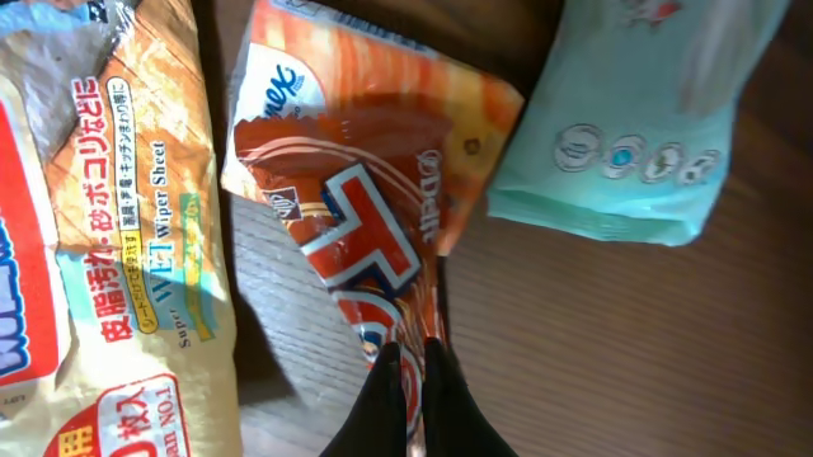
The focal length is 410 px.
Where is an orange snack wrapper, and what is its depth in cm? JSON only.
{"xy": [371, 122], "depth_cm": 11.0}
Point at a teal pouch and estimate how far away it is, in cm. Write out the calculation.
Position in the image: (611, 175)
Edge pixels: (542, 73), (731, 141)
Apparent span = √((731 − 542)² + (141 − 73)²) = 201 px
Actual span ≈ 5.7 cm
Depth = focal length × actual span / apparent span = 410 × 5.7 / 201 = 11.6 cm
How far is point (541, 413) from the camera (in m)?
0.176
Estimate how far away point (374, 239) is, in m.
0.109
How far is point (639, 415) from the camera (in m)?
0.180
